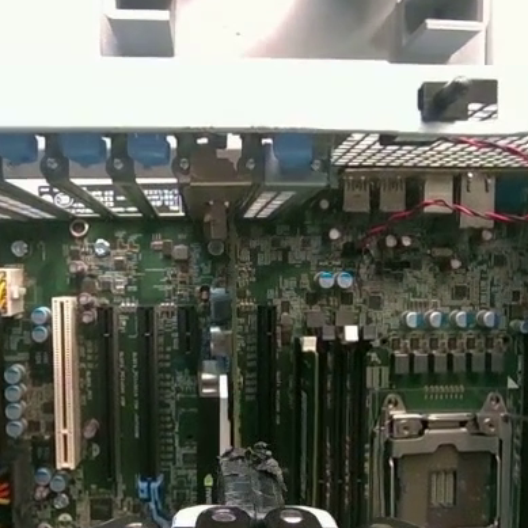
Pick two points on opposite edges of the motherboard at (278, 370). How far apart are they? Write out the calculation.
Physical size ≈ 27.2 cm
Edge pixels: (7, 366), (523, 375)
Size in pixels = √((523 − 7)² + (375 − 366)²) = 516 px
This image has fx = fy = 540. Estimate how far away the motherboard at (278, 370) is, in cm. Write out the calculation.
Depth = focal length × physical size / size in pixels = 540 × 27.2 / 516 = 28.5 cm
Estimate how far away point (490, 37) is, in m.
0.295
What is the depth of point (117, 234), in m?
0.273
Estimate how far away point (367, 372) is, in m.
0.280
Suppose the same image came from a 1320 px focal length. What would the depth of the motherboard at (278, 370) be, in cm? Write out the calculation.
Depth = focal length × physical size / size in pixels = 1320 × 27.2 / 516 = 69.6 cm
